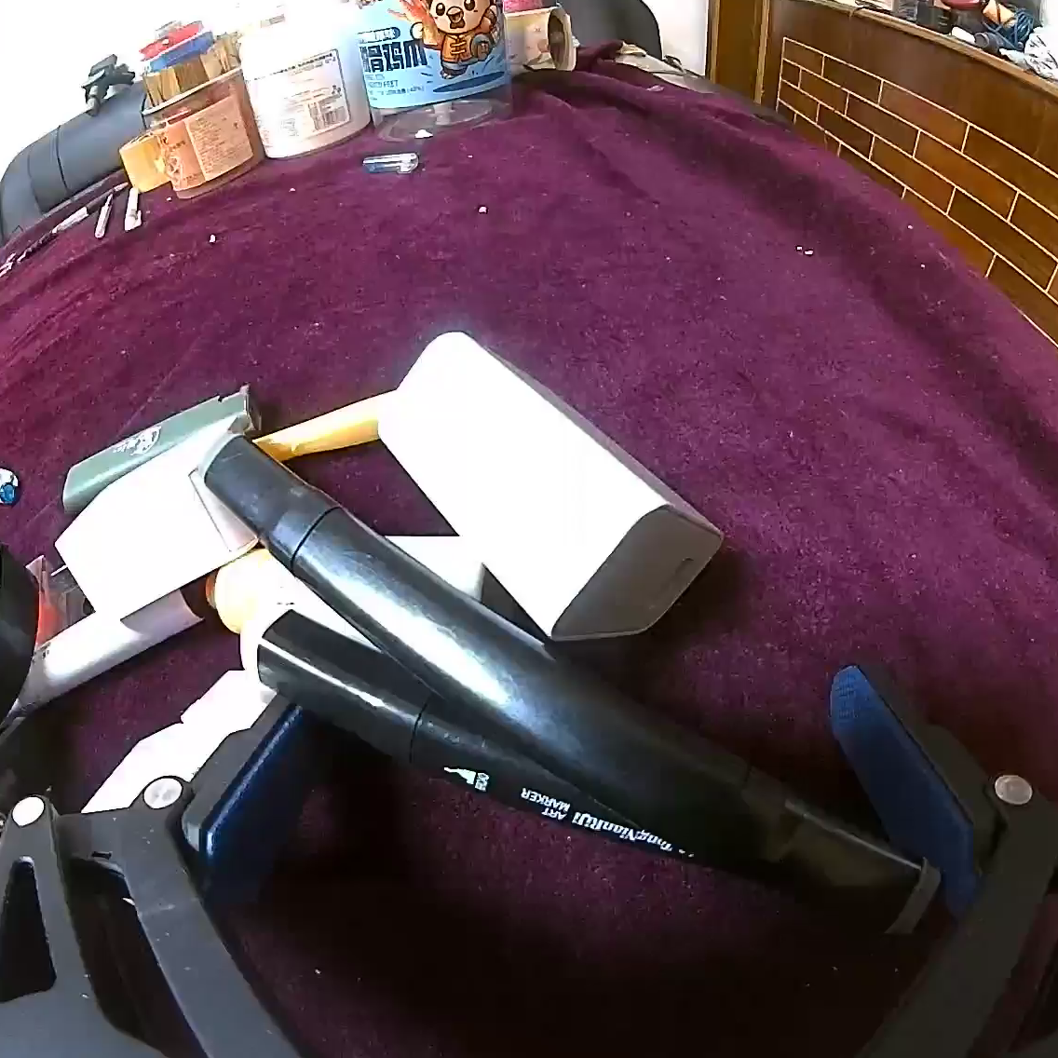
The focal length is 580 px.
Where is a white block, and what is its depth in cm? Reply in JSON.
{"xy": [592, 543], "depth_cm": 8.1}
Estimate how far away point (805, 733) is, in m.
0.10
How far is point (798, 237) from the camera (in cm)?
21.0
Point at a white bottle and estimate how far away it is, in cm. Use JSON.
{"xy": [302, 60], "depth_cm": 25.6}
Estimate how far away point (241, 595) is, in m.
0.10
